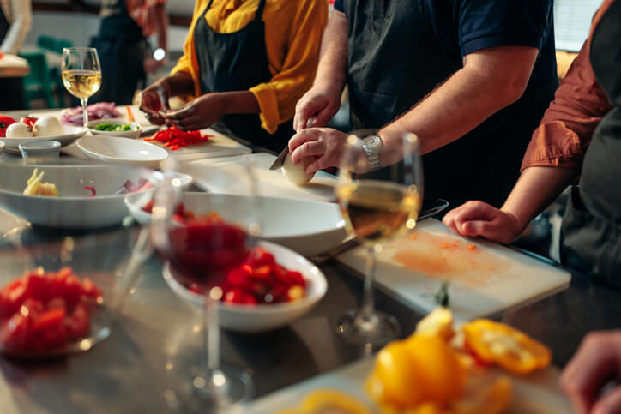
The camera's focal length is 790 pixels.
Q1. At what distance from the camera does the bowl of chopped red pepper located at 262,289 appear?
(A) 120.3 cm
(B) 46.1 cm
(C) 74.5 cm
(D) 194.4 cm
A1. (C)

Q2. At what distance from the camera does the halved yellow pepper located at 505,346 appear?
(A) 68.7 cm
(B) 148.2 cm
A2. (A)

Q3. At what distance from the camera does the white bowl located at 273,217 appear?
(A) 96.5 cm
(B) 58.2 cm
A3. (A)

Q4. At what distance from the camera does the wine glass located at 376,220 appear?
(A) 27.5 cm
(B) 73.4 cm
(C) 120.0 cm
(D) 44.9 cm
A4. (B)

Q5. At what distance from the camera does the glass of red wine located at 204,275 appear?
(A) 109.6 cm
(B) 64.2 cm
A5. (B)

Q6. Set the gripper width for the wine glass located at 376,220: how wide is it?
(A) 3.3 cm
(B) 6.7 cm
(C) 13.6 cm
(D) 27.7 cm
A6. (B)

